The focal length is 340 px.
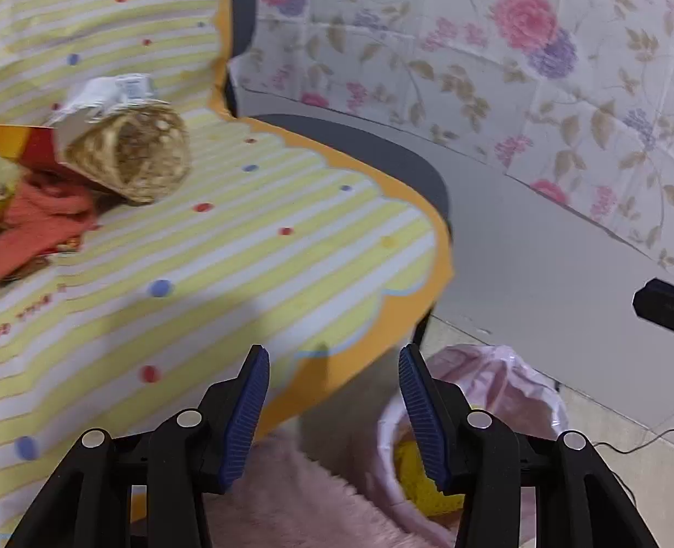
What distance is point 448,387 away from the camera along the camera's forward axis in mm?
92

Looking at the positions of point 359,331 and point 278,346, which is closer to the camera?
point 278,346

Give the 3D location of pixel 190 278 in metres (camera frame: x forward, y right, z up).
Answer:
(0.202, -0.094, -0.003)

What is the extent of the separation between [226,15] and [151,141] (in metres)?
0.278

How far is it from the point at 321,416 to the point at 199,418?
592 millimetres

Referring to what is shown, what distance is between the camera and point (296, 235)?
0.245 metres

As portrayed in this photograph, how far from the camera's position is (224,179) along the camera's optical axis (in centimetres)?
30.1

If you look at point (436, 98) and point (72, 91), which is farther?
point (436, 98)

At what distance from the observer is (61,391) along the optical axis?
0.424 feet

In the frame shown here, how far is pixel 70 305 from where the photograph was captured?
163mm

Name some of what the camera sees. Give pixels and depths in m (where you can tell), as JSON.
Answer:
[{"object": "crumpled white paper wrapper", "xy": [108, 95], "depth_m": 0.212}, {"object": "pink plastic bin bag", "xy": [498, 390], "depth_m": 0.420}, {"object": "crumpled orange-red cloth", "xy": [40, 227]}, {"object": "woven straw cone-shaped basket", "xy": [138, 153], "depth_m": 0.230}]

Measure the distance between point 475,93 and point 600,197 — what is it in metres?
0.279

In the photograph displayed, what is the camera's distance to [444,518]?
37.1 centimetres

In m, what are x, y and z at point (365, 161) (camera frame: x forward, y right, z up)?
(0.331, 0.030, 0.114)

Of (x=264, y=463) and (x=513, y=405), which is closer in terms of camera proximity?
(x=264, y=463)

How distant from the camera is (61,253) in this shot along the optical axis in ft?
0.633

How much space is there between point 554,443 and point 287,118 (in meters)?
0.459

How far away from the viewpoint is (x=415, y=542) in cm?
21.2
